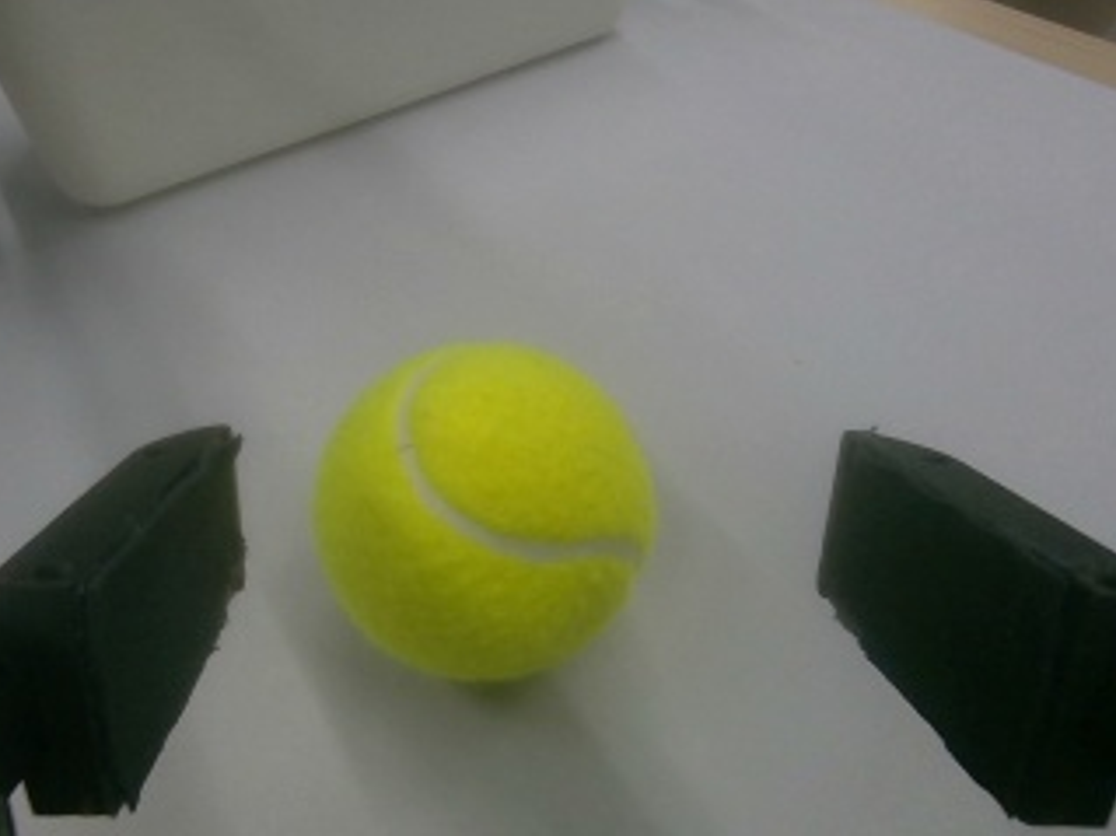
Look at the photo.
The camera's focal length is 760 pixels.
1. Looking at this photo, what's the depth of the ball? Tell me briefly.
Along the camera's viewing axis, the ball is 12.3 cm out.
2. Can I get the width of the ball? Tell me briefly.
The ball is approximately 6.1 cm in width.
